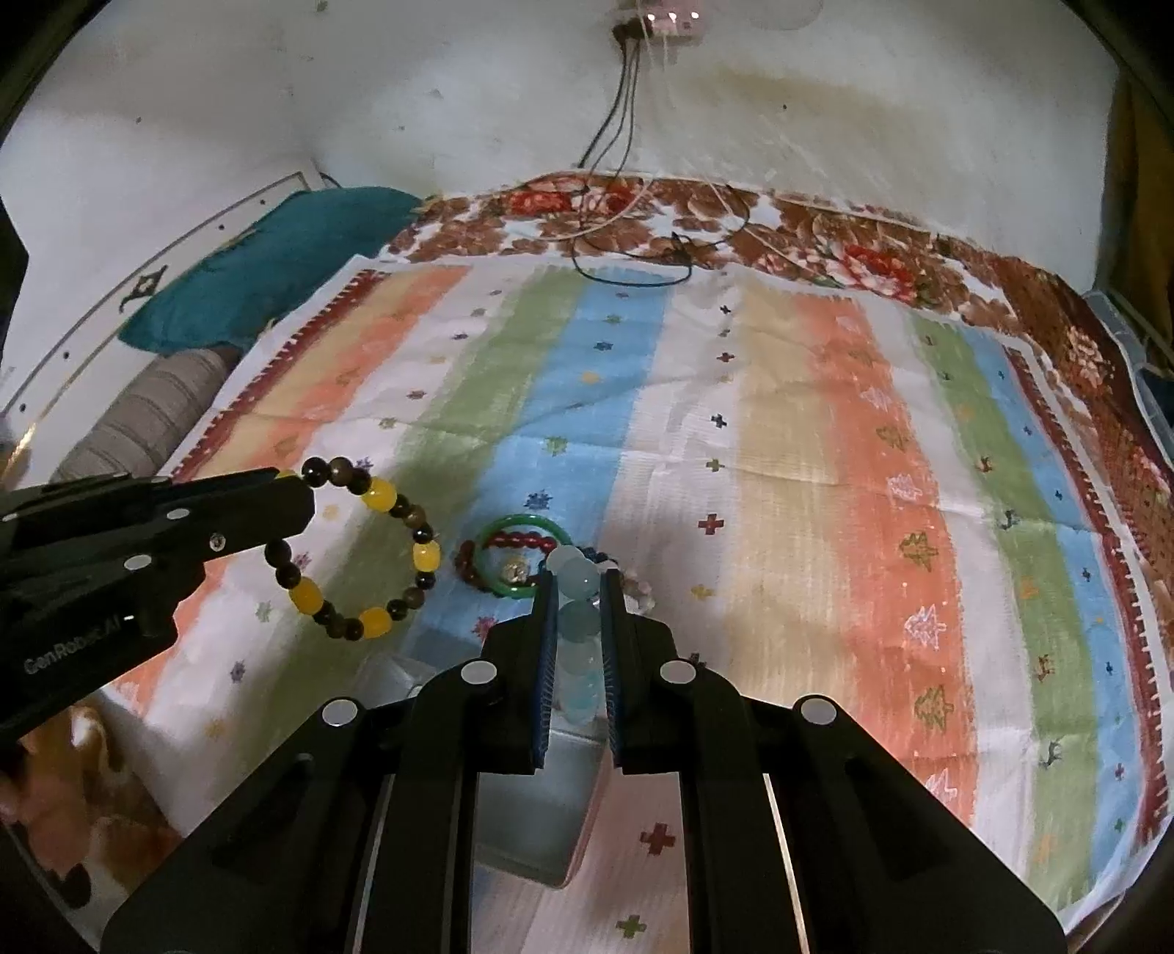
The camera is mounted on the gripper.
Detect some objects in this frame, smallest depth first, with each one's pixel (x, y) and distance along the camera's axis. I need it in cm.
- gray plastic tray: [537, 827], 20.3 cm
- teal pillow: [232, 294], 57.6 cm

